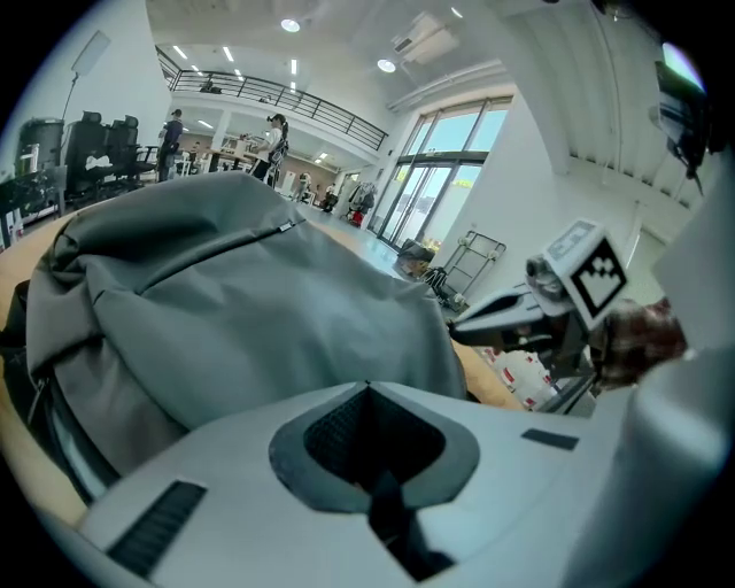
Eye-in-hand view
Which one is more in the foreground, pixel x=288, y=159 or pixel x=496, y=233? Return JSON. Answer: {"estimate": "pixel x=496, y=233"}
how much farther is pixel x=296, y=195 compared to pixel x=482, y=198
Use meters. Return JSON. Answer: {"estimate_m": 4.86}
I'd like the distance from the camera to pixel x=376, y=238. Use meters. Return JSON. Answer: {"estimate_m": 4.79}
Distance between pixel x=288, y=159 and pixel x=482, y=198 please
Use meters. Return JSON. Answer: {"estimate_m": 8.08}
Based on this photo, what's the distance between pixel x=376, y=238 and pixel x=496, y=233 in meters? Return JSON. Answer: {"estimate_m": 3.28}
